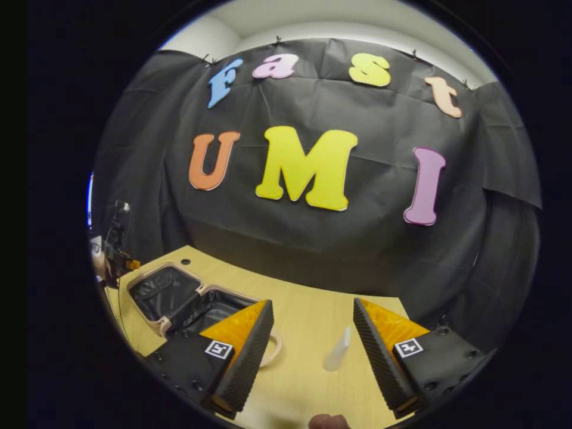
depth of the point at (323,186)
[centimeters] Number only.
74.8
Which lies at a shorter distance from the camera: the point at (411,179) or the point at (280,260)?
point at (411,179)
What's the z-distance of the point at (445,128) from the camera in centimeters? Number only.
55.0
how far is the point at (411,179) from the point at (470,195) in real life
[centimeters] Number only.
32.6
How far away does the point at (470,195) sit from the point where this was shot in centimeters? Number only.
56.5
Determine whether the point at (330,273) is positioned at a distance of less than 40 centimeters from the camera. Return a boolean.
false
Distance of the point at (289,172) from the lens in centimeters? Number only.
78.8
